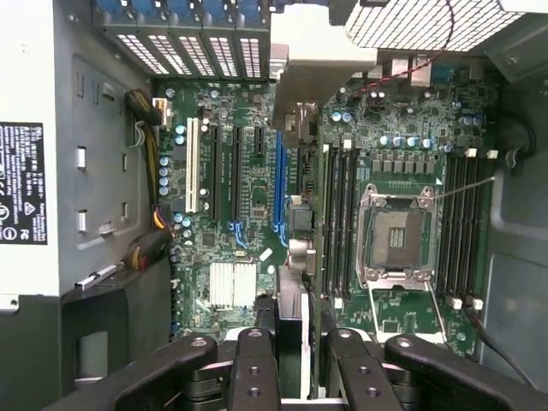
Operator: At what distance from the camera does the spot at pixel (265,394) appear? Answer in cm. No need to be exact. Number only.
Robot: 7
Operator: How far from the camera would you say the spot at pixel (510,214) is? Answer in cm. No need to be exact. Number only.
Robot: 30
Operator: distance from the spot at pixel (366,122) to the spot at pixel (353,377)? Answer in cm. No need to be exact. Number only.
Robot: 27
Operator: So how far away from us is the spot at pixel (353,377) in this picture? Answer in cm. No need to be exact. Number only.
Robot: 8
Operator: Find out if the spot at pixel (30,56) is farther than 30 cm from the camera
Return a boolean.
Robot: False
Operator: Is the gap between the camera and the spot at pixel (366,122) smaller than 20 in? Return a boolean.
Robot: True
